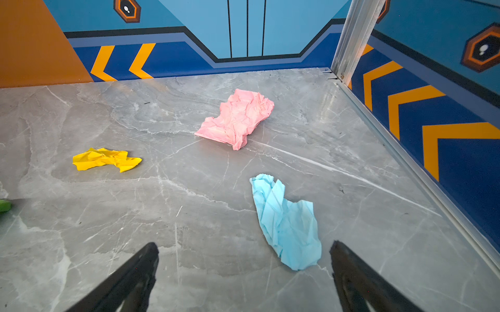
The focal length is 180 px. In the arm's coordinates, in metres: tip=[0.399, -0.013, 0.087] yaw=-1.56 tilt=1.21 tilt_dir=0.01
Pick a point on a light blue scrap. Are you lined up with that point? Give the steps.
Light blue scrap: at (287, 220)
Where the gripper would land if lowered vertically: (243, 277)
Error right in the picture ≈ 0.043 m
Error up in the picture ≈ 0.043 m
Picture right, in the arm's axes = (cos(yaw), sin(yaw)) = (cos(-1.56), sin(-1.56)) = (0.011, -1.000)
Picture up, in the arm's axes = (-sin(yaw), cos(yaw)) = (1.000, 0.011)
Move = error right * picture right + error up * picture up = 0.043 * (0.011, -1.000) + 0.043 * (1.000, 0.011) = (0.043, -0.043) m
New position = tip + move = (0.399, -0.013) + (0.043, -0.043) = (0.442, -0.056) m
Distance to move = sqrt(0.043^2 + (-0.043)^2) = 0.061 m
Lined up (within 0.02 m)? 0.061 >= 0.02, so no
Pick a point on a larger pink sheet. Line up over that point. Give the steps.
Larger pink sheet: at (247, 107)
Where the gripper would land if lowered vertically: (243, 277)
Error right in the picture ≈ 0.008 m
Error up in the picture ≈ 0.186 m
Picture right, in the arm's axes = (cos(yaw), sin(yaw)) = (cos(-1.56), sin(-1.56)) = (0.011, -1.000)
Picture up, in the arm's axes = (-sin(yaw), cos(yaw)) = (1.000, 0.011)
Move = error right * picture right + error up * picture up = 0.008 * (0.011, -1.000) + 0.186 * (1.000, 0.011) = (0.186, -0.006) m
New position = tip + move = (0.399, -0.013) + (0.186, -0.006) = (0.585, -0.019) m
Distance to move = sqrt(0.186^2 + (-0.006)^2) = 0.186 m
Lined up before moving (within 0.02 m)? 0.186 >= 0.02, so no
